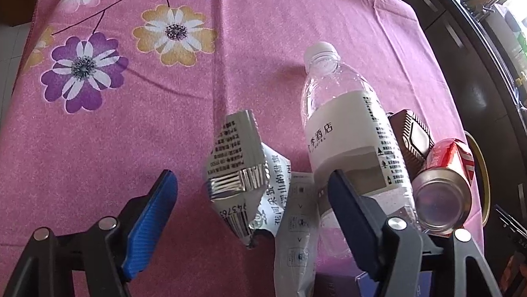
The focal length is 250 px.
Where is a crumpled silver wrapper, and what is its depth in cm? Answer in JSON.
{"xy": [242, 174], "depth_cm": 9.7}
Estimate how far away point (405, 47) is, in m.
0.35
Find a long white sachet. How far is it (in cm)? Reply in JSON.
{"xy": [295, 255], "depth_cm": 12.5}
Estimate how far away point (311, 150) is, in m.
0.15
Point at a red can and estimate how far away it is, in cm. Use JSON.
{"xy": [444, 182], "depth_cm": 14.6}
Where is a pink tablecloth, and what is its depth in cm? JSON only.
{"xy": [158, 105], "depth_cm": 16.6}
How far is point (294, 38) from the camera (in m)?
0.25
